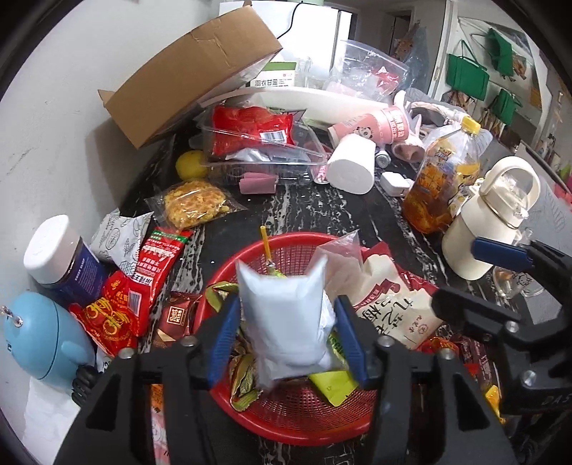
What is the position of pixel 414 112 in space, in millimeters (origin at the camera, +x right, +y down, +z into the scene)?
(384, -384, 483)

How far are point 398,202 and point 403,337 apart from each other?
11.63 inches

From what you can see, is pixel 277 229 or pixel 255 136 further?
pixel 255 136

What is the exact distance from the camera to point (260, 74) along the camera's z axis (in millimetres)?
415

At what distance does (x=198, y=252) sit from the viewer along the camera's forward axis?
25.2 cm

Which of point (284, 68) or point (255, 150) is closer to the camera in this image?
point (255, 150)

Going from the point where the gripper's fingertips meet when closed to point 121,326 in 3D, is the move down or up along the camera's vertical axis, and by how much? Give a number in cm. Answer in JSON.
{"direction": "down", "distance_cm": 4.4}

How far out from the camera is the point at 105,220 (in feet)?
0.712

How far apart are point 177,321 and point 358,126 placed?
45.9 cm

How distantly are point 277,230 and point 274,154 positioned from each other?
0.129 metres

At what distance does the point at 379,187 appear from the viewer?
38.0 cm

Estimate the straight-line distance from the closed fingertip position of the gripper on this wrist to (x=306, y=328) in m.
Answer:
0.037

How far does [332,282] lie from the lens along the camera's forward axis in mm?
159

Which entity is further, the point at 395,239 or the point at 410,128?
the point at 410,128

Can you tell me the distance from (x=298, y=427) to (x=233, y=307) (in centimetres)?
9.7

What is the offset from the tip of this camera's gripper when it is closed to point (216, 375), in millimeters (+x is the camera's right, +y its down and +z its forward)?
(-25, 15, -63)

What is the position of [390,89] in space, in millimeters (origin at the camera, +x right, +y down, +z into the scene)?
(261, -374, 397)

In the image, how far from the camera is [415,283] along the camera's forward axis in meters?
0.150

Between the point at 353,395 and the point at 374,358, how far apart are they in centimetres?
12.2

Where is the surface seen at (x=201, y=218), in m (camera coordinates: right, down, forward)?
(-0.108, -0.031, 0.269)

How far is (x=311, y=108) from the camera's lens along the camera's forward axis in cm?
42.8

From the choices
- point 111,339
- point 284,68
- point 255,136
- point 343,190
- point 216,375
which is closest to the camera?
point 216,375

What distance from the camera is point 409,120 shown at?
44.9 centimetres

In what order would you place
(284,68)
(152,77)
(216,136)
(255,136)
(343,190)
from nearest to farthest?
(152,77)
(216,136)
(255,136)
(343,190)
(284,68)

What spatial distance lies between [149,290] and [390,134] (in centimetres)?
49.6

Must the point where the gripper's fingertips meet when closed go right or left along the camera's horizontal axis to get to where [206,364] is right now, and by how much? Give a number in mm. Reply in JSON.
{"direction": "left", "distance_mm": 28}

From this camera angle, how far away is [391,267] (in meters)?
0.164
